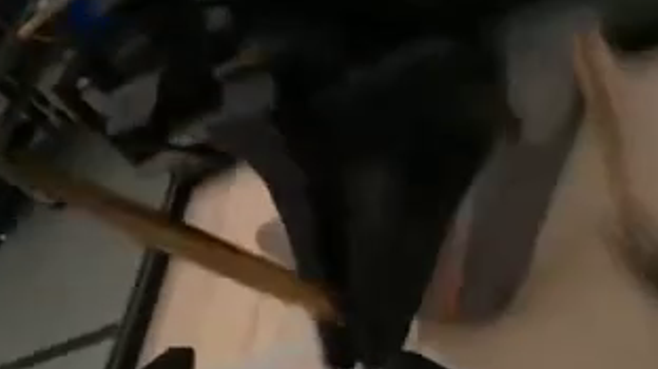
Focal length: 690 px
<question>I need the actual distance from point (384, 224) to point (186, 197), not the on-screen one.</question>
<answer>That's roughly 55.4 cm.</answer>
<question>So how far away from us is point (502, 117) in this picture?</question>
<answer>About 18.4 cm.</answer>
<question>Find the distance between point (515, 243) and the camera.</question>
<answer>Close to 40.1 cm.</answer>
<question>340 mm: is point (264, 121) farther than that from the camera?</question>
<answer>no</answer>
